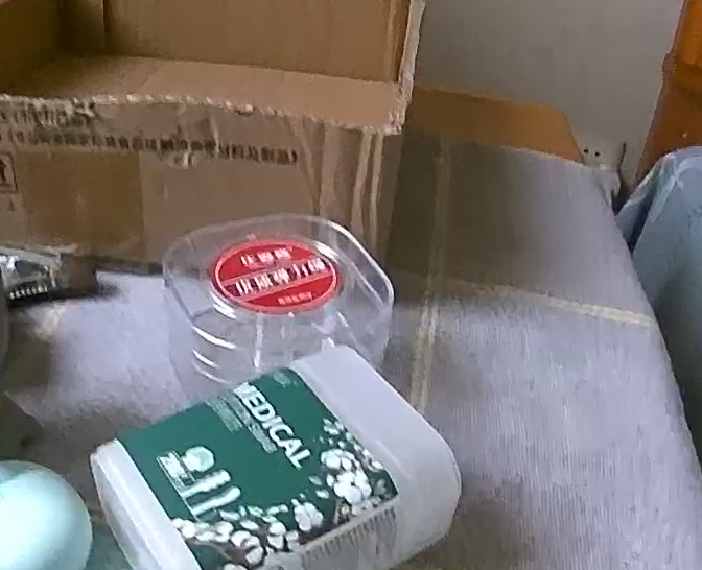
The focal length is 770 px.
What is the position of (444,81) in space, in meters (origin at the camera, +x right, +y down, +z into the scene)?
(0.129, -0.277, 1.032)

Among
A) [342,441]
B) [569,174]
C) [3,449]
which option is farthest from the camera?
[569,174]

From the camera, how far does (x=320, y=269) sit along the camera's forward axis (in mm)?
272

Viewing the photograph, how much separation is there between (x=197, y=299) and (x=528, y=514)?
0.129m

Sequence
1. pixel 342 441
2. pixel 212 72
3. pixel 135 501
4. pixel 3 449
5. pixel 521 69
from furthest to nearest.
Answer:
1. pixel 521 69
2. pixel 212 72
3. pixel 3 449
4. pixel 342 441
5. pixel 135 501

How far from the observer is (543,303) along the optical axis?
1.116 feet

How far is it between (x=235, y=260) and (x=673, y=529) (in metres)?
0.179

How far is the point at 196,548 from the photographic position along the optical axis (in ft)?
0.561

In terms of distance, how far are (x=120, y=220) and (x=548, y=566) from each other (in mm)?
211

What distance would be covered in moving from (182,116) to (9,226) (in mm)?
98

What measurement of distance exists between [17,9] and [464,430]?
0.378 metres

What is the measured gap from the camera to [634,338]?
328 millimetres

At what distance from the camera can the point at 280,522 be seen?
0.179 meters

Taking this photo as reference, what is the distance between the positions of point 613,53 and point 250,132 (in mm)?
820

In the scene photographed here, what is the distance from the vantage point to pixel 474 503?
0.243 metres

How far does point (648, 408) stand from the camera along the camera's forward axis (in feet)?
0.956

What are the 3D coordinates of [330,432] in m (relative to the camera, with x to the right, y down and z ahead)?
(-0.005, 0.039, 0.204)

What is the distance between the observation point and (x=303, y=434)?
0.666ft

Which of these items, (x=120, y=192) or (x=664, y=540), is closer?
(x=664, y=540)

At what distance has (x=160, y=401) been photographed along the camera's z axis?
26.6 cm

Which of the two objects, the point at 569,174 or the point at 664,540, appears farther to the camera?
the point at 569,174

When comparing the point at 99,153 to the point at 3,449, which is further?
the point at 99,153

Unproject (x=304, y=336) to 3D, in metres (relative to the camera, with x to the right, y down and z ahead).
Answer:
(-0.015, 0.016, 0.245)
